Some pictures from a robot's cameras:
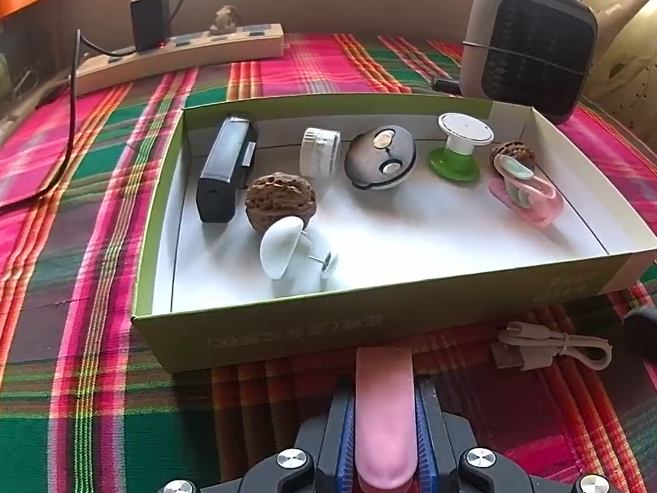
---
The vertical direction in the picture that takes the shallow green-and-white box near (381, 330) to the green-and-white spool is up.
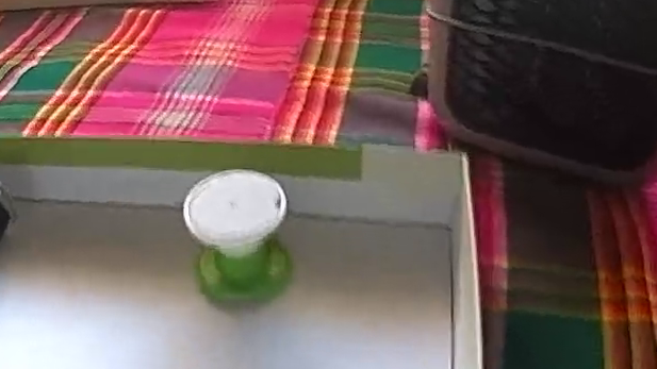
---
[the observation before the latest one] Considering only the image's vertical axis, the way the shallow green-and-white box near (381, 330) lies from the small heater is down.
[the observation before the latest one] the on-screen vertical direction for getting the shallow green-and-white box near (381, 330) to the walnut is up
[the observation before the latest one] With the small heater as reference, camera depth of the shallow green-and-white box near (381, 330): closer.
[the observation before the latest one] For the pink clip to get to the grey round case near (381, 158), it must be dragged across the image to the left.
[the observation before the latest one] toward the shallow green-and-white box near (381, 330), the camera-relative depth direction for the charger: closer
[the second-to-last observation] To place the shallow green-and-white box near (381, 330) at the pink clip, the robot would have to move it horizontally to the right in the image.
